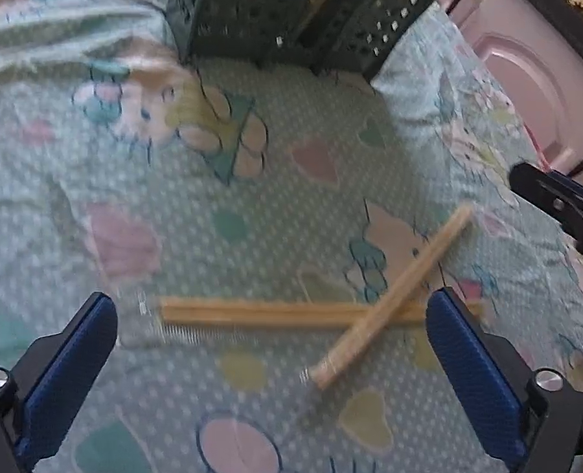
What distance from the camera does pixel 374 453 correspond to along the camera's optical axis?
159 millimetres

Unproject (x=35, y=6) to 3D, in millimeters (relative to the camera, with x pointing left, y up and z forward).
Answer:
(168, 148, 191)

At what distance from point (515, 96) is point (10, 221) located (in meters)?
0.696

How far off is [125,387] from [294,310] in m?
0.080

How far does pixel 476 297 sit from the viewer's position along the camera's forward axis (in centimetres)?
24.0

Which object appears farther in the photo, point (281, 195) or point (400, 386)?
point (281, 195)

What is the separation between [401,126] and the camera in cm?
30.4

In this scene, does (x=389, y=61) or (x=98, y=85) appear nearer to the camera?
(x=98, y=85)

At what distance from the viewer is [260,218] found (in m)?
0.195

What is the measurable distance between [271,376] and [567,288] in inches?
12.23

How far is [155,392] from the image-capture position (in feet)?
0.439

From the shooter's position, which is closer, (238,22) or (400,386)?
(400,386)

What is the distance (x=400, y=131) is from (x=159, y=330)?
0.236 meters

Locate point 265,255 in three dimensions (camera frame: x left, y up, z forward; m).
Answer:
(0.012, -0.009, 0.185)

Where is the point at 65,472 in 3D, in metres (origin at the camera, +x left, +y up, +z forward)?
(0.074, -0.084, 0.103)

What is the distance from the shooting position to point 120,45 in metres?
0.207

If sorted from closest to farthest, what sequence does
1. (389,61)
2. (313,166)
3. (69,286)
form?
1. (69,286)
2. (313,166)
3. (389,61)

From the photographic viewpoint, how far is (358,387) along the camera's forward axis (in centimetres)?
17.2

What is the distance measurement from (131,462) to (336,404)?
3.47 inches

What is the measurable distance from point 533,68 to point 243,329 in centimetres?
63.8

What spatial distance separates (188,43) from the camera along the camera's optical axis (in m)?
0.218

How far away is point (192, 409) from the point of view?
0.449 ft

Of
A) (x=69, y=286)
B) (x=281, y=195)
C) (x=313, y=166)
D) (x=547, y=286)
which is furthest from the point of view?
(x=547, y=286)
